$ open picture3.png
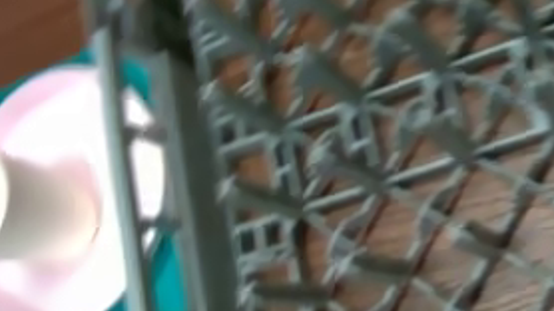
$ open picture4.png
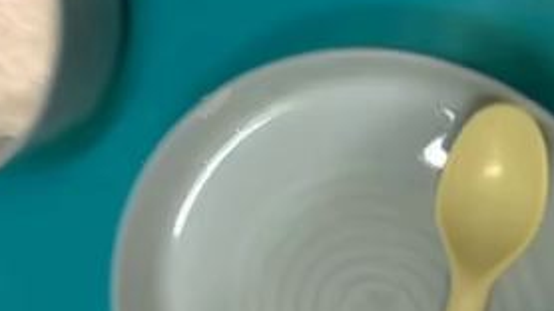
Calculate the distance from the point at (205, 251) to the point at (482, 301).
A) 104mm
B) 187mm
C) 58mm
A) 104mm

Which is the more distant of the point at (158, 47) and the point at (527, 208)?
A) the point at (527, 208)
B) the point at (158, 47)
B) the point at (158, 47)

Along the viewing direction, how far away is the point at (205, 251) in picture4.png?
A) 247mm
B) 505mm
A) 247mm

